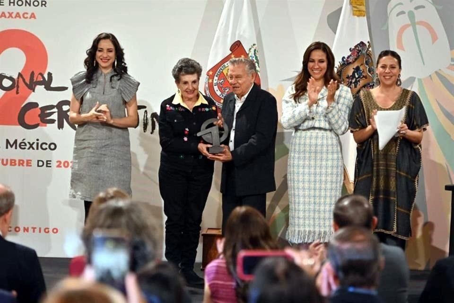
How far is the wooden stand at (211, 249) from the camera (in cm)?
1050.0
